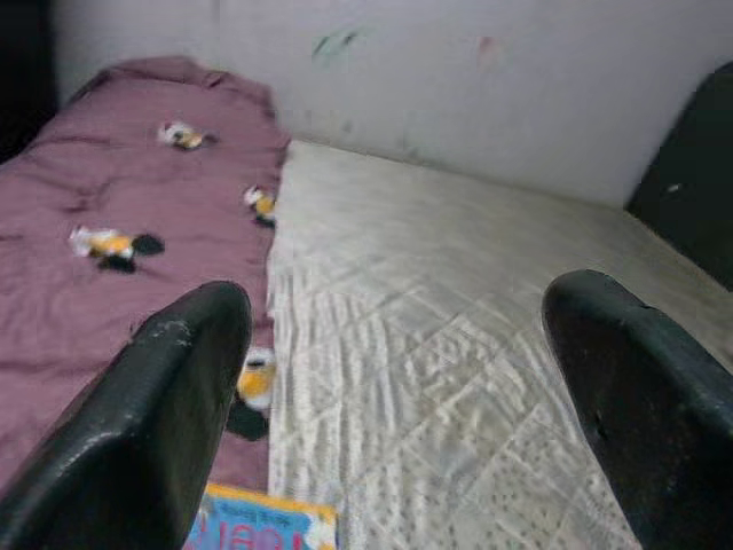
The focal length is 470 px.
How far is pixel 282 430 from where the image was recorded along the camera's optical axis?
20.42 inches

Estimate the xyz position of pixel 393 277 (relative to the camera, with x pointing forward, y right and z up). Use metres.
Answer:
(0.845, 0.042, -0.005)

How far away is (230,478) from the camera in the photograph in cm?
43.7

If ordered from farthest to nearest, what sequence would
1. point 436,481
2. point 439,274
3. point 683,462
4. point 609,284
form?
1. point 439,274
2. point 436,481
3. point 609,284
4. point 683,462

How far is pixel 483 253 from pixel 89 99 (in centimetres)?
92.0

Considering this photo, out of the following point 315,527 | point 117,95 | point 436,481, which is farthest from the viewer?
point 117,95

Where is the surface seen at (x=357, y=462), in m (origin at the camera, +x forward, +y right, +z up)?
(0.509, -0.013, -0.204)

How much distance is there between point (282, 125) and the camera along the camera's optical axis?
4.299ft

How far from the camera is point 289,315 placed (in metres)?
0.682

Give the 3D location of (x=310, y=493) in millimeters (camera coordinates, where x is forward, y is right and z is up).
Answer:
(467, -59, -218)

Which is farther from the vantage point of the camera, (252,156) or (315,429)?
(252,156)

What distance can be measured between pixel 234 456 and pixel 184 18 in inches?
43.48

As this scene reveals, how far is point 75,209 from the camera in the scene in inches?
28.89

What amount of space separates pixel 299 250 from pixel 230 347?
29.64 inches

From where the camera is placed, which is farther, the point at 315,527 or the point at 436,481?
the point at 436,481

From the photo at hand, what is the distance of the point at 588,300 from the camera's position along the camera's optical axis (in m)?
0.083

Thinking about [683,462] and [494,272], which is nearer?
[683,462]

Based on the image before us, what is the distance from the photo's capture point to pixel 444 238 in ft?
3.398

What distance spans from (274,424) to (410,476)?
16.1 cm

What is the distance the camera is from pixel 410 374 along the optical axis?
64.6cm

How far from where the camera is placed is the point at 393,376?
2.084 feet

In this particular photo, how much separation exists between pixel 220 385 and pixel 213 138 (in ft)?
3.533

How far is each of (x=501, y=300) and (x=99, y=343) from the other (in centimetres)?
65.3
